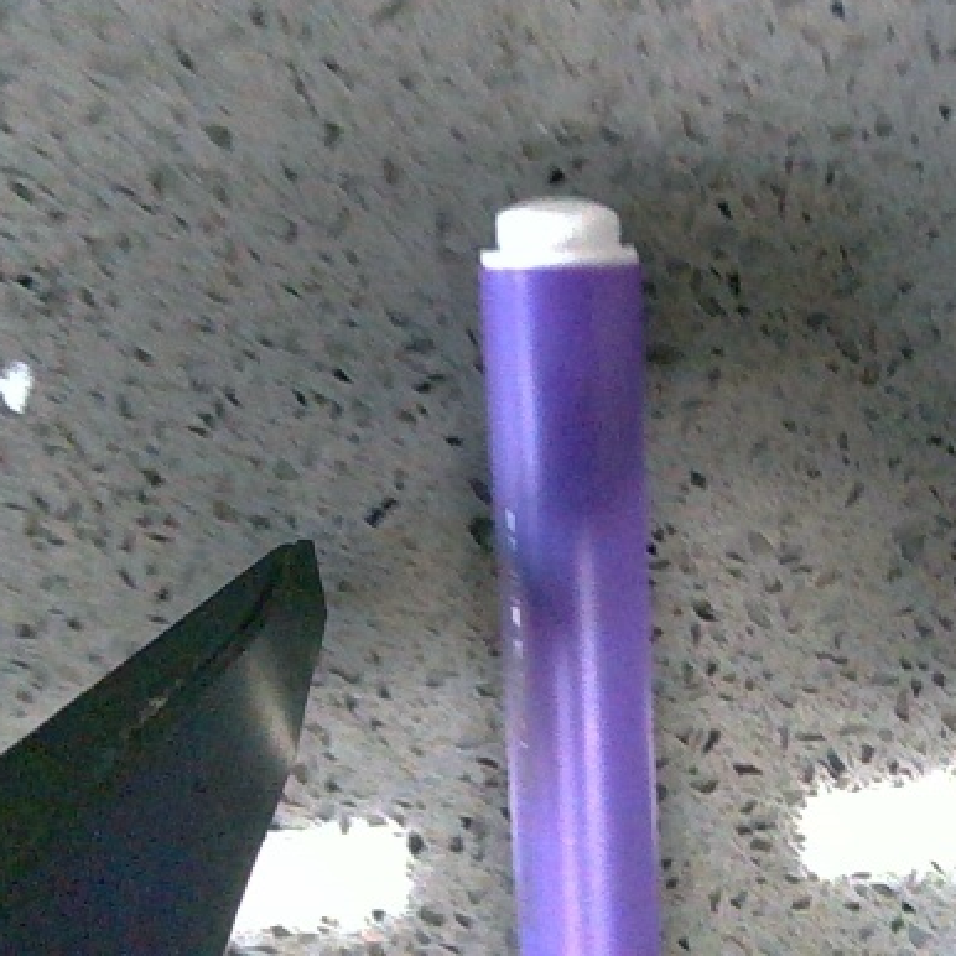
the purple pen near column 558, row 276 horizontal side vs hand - left
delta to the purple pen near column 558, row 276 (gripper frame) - 1.5 cm to the left; 3.2 cm up; 0.5 cm forward
